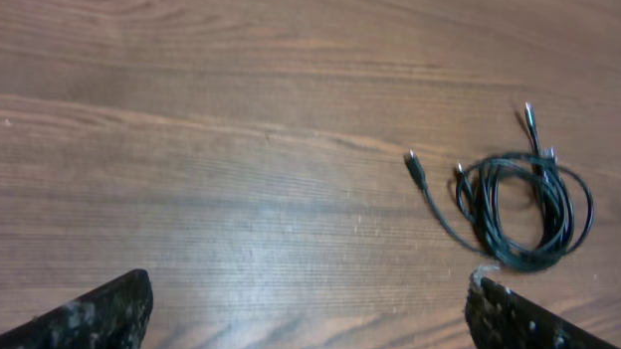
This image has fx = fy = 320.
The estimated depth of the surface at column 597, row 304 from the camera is 33.6 centimeters.
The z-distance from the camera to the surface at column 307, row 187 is 28.1 centimeters.
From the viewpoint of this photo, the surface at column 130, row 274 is 8.7 centimeters away.
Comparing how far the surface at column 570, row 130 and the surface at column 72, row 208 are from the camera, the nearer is the surface at column 72, row 208.
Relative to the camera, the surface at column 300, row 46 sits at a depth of 34.4 centimeters.
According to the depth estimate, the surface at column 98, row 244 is 21.6 centimeters from the camera.
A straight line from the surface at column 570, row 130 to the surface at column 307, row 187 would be 40.9 centimeters long.
